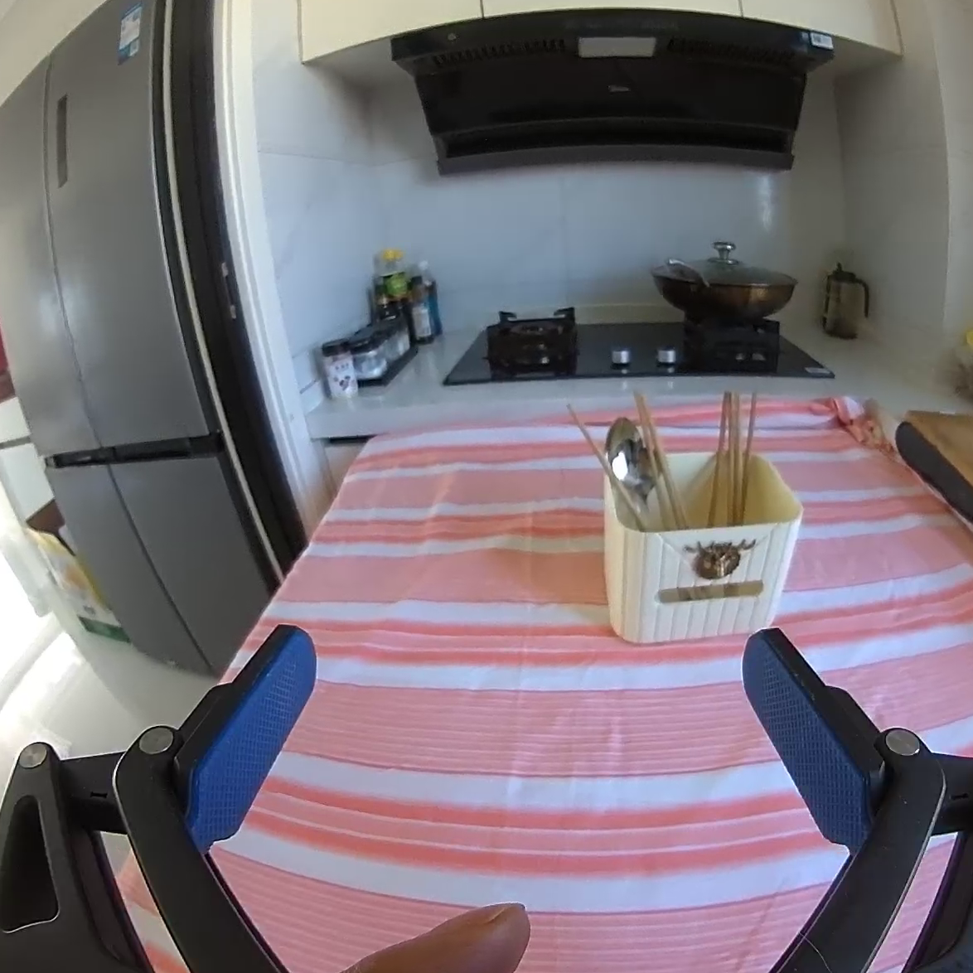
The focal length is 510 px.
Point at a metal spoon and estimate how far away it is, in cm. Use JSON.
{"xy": [624, 447], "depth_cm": 45.4}
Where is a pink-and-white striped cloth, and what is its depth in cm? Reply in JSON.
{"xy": [481, 747], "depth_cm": 35.7}
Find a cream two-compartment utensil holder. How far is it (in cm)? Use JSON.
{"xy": [694, 582], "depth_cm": 39.6}
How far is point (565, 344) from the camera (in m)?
1.025
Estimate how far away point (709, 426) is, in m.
0.778
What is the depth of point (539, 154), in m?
1.029
